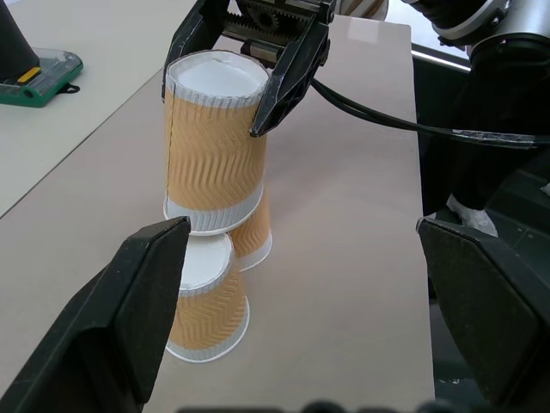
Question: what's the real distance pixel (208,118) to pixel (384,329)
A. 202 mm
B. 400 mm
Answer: A.

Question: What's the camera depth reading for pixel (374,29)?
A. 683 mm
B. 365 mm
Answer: A.

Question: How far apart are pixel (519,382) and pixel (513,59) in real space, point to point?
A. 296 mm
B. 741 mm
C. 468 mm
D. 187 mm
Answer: A.

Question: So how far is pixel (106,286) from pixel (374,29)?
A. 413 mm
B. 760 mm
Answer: B.

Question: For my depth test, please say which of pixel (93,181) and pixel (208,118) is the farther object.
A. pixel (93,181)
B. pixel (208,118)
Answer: A.

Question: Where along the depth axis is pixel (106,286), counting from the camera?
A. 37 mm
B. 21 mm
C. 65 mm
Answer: C.

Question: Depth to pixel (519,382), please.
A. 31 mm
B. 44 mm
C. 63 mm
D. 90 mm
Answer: C.

